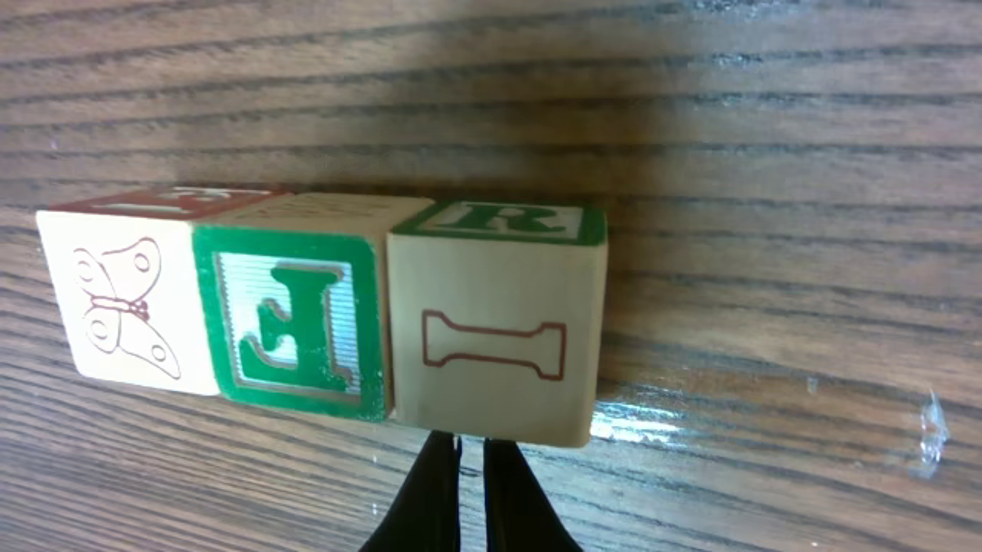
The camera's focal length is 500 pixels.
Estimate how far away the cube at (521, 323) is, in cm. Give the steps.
True size ≈ 2.9 cm
Endpoints: (392, 316), (600, 328)
Size in pixels = √((600 − 392)² + (328 − 316)²) = 208 px
Depth = focal length × true size / size in pixels = 500 × 2.9 / 208 = 7.0 cm
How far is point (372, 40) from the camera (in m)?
0.089
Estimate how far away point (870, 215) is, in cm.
8.1
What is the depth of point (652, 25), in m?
0.079
